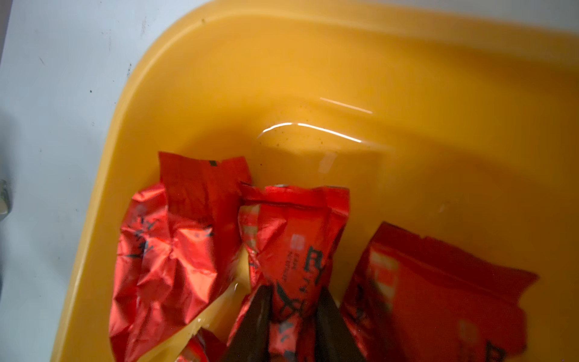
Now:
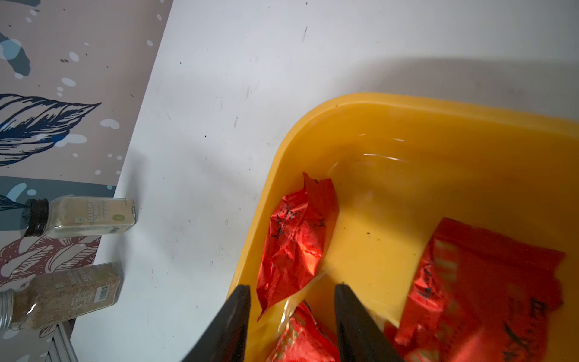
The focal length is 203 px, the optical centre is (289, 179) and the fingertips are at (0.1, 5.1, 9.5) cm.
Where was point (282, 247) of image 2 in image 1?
[153, 268]
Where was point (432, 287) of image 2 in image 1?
[363, 318]
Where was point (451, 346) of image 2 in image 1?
out of view
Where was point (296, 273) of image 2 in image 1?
[178, 303]
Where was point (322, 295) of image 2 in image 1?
[234, 312]
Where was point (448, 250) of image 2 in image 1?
[386, 267]
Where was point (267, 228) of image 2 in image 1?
[117, 245]
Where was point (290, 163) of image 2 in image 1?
[149, 133]
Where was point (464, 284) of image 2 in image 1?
[402, 318]
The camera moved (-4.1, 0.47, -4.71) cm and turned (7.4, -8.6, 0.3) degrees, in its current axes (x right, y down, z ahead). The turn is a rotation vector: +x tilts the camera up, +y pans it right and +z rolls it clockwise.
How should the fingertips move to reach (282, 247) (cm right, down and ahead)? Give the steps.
Match in image 1: (153, 268)
Lens distortion: small
Without the rotation = (153, 268) rotated by (-7.4, 8.6, -0.3) degrees = (187, 293)
Parallax in x = 187 - 282 = -95 px
Pixels from centre = 187 - 289 = -102 px
Depth = (focal length * move right - pixels from centre * move ahead) / parallax = (203 * (-4.1) - (-102) * (-4.71)) / (-95) = (-832.3 - 480.42) / (-95) = -1312.72 / (-95) = 13.8 cm
Right of the camera ~ -0.5 cm
Down from the camera ~ 4.3 cm
Offset = (right, down, depth) - fingertips = (-0.5, 4.3, 13.8) - (0.1, 5.1, 9.5) = (-0.6, -0.8, 4.3) cm
Between the fingers? no
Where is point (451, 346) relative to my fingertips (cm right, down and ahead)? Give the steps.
Match in image 1: out of view, so can't triangulate
Estimated depth ~ 10.7 cm
Right of the camera ~ 8.6 cm
Down from the camera ~ 8.2 cm
Offset = (right, down, depth) - fingertips = (8.6, 8.2, 10.7) - (0.1, 5.1, 9.5) = (8.5, 3.1, 1.2) cm
Between the fingers? no
